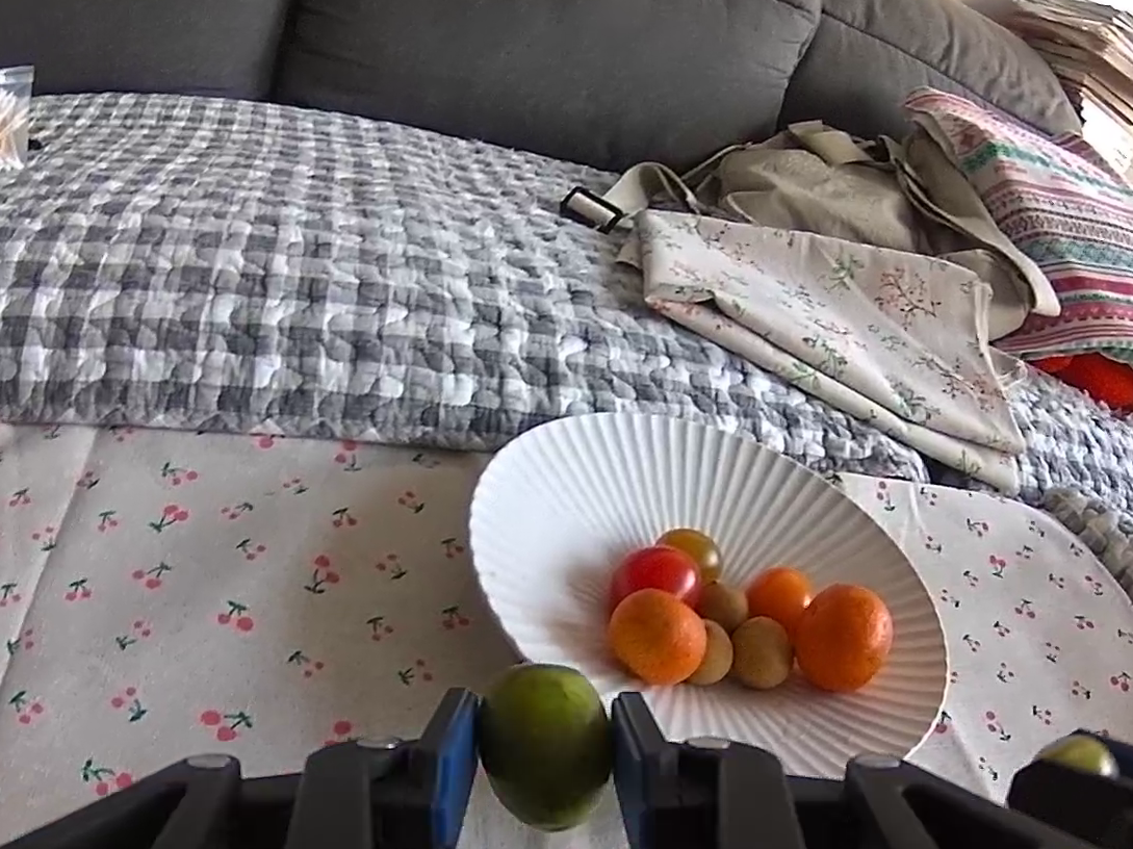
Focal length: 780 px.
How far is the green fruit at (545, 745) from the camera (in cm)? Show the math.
Physical size: about 3.1 cm
Opposite edges: (545, 664), (545, 830)
Size in pixels = 830 - 664 = 166 px
Distance = focal length * physical size / size in pixels = 780 * 3.1 / 166 = 14.6 cm
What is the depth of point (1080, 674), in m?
0.36
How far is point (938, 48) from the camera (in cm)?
82.2
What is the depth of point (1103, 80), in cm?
85.4
